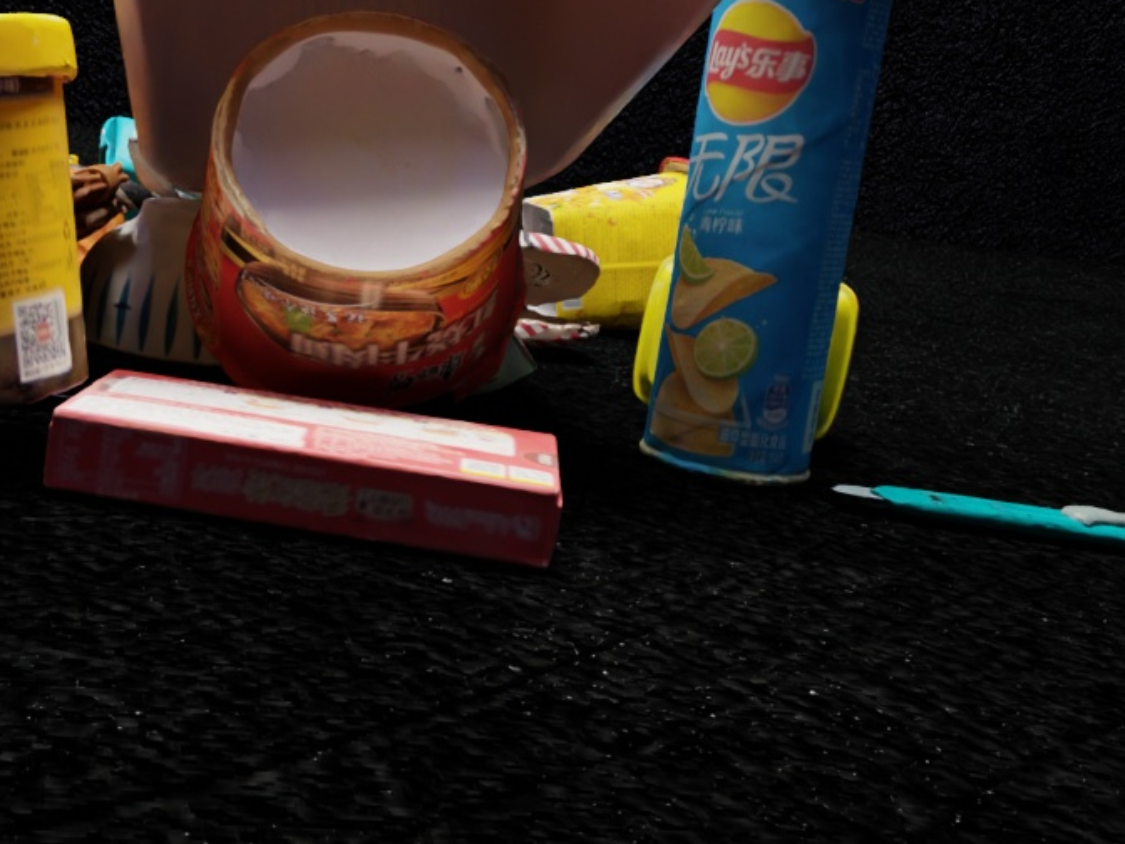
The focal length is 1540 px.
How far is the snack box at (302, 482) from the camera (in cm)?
48.2
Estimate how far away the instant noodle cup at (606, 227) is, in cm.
99.2
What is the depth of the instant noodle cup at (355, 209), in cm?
57.1
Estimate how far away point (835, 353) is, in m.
0.66
